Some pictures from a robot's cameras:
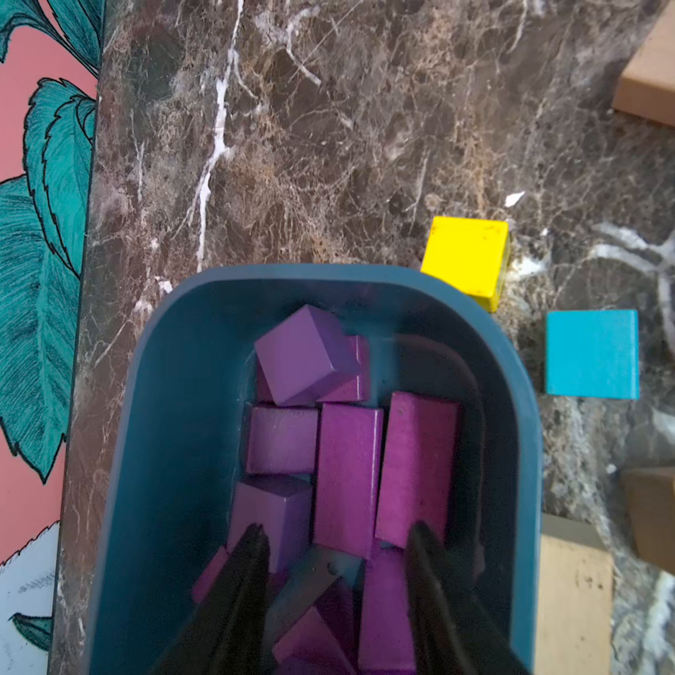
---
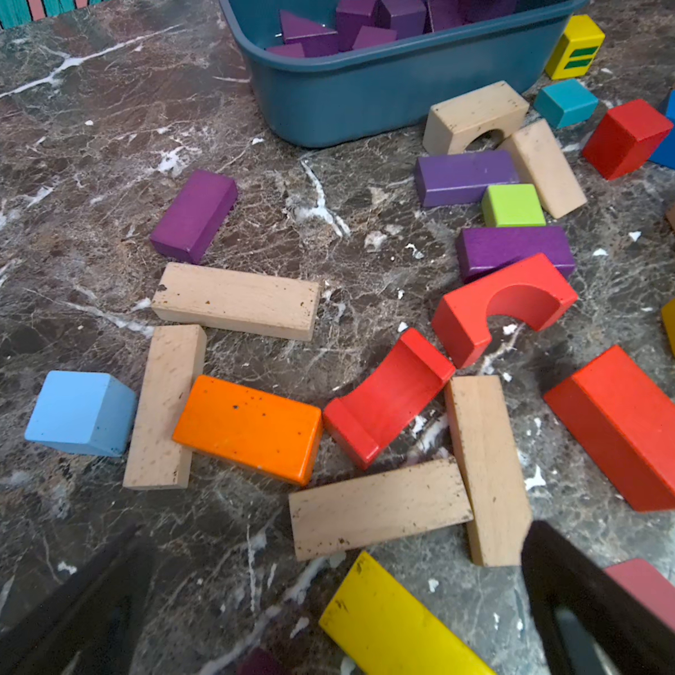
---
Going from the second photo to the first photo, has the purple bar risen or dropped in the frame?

Dropped

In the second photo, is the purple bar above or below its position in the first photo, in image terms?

Above

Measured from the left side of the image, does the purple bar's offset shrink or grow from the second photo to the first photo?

Grow

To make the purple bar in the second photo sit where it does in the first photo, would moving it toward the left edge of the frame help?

No

